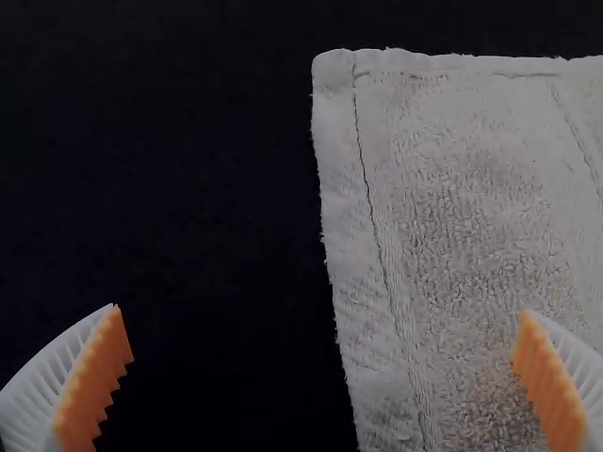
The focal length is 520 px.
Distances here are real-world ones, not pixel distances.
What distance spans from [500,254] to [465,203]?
0.02 m

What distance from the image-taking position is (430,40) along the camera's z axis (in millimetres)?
164

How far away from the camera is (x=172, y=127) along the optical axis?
5.85 inches

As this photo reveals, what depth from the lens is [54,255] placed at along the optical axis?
0.13m

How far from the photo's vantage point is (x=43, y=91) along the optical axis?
16.2 cm

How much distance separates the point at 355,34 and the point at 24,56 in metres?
0.14

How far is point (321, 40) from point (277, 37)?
0.051ft

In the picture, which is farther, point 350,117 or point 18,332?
point 350,117

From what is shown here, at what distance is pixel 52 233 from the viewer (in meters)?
0.13

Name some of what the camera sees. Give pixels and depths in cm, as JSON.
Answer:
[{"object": "side hem", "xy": [352, 263], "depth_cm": 12.6}]

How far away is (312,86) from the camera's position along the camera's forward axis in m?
0.15

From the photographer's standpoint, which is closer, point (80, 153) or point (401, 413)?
point (401, 413)

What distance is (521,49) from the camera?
16.2cm

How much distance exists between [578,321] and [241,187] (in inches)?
3.77

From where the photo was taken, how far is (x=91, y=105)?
0.511 feet

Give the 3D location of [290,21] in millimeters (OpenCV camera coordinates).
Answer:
(-12, -76, 170)

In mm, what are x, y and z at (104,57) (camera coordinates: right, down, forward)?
(-83, -66, 167)

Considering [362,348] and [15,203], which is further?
[15,203]
